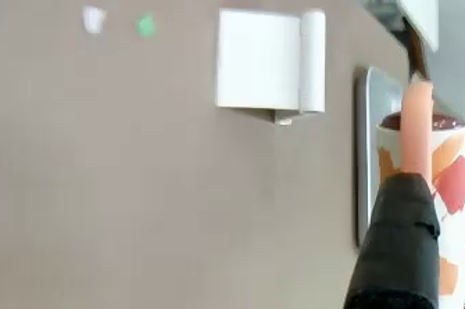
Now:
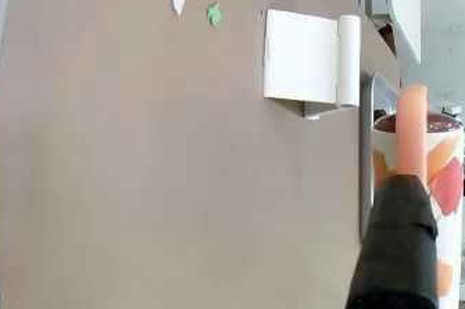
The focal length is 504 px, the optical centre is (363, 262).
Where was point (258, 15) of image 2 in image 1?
[207, 20]
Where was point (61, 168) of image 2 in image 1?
out of view
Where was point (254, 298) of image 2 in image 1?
out of view
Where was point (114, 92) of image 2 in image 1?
[16, 126]
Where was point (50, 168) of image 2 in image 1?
out of view
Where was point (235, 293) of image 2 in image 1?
out of view
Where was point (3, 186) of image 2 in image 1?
out of view
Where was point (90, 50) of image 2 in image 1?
out of view
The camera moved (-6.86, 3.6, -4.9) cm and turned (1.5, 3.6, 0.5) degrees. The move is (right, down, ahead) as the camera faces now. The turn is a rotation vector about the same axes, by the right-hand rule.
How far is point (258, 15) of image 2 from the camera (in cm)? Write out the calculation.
Match in image 1: (207, 20)
Lens distortion: too large to triangulate
Depth by eye ≈ 48.4 cm
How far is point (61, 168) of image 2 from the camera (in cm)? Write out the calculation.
Match in image 1: out of view, so can't triangulate
Depth by eye ≈ 25.4 cm
